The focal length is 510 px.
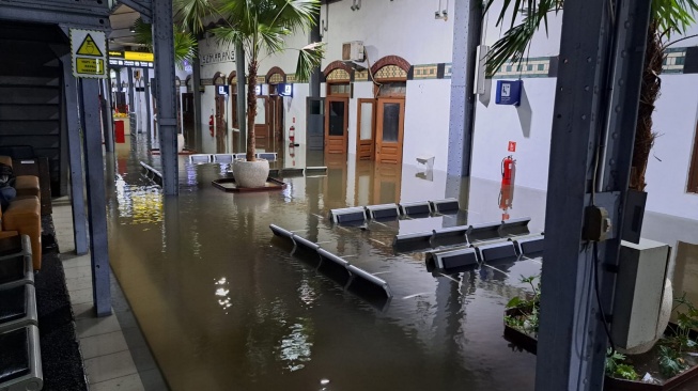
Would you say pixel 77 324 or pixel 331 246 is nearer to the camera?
pixel 77 324

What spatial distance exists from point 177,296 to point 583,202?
3.81 m

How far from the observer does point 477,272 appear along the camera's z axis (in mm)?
5742

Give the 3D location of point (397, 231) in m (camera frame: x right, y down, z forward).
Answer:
(0.71, 0.53, 7.52)

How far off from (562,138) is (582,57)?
349 mm

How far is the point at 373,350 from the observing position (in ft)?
12.6

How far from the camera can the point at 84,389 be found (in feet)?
10.1

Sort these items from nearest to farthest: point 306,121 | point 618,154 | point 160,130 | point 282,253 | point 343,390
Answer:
point 618,154
point 343,390
point 282,253
point 160,130
point 306,121

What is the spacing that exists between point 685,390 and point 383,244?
12.8 feet

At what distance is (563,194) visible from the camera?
2.26m

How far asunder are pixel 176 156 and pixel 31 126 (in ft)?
7.80

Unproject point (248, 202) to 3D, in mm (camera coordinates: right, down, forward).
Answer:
(-1824, 126, 9188)

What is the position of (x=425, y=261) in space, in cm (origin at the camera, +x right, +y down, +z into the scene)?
(91, 78, 602)

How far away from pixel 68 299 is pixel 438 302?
3.26m

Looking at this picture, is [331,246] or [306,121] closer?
[331,246]

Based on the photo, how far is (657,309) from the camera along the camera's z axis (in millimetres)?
2354

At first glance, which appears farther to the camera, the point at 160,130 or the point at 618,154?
the point at 160,130

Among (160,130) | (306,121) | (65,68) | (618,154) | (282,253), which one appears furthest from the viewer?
(306,121)

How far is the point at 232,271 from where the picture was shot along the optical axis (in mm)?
5508

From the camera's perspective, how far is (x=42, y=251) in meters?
5.44

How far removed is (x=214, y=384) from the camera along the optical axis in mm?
3336

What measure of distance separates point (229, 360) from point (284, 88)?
60.0 feet

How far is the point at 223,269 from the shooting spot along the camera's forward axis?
18.2ft
